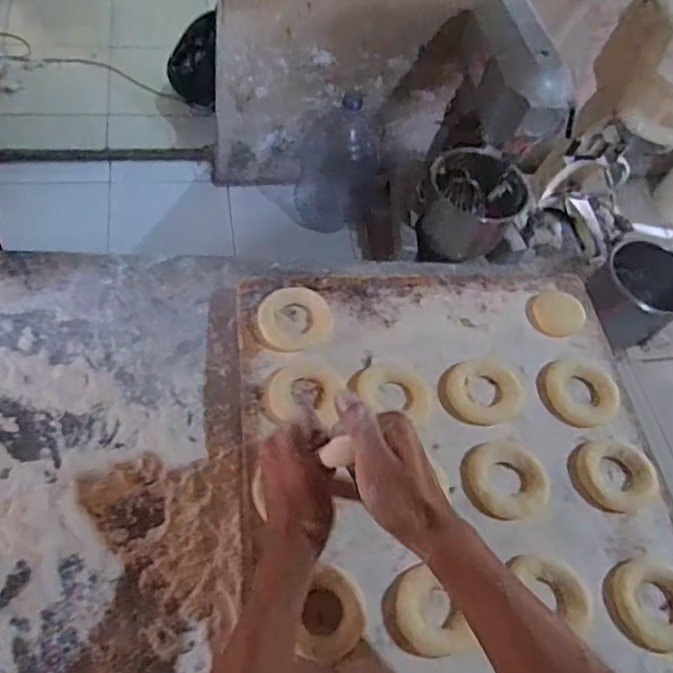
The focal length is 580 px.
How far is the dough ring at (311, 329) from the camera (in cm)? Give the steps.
Edge pixels: (255, 319), (333, 319)
Actual size: about 8.5 cm
Size in the image = 333 - 255 = 78 px
Depth = focal length * actual size / size in the image = 580 * 8.5 / 78 = 63.2 cm
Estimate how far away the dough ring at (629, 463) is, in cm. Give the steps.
Edge pixels: (570, 475), (657, 475)
Actual size: about 8.5 cm
Size in the image = 657 - 570 = 87 px
Depth = focal length * actual size / size in the image = 580 * 8.5 / 87 = 56.7 cm
